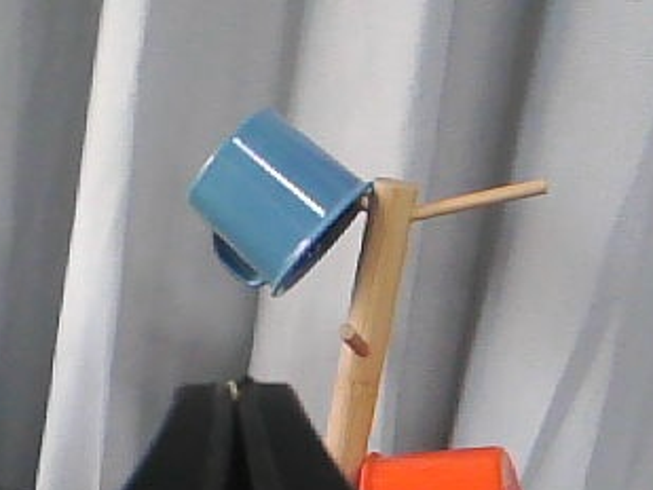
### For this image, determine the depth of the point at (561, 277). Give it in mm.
Approx. 607 mm

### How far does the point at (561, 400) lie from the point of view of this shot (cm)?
Approx. 61.9 cm

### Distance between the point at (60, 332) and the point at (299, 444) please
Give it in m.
Approx. 0.621 m

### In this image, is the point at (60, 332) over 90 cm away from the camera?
No

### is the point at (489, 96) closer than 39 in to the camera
Yes

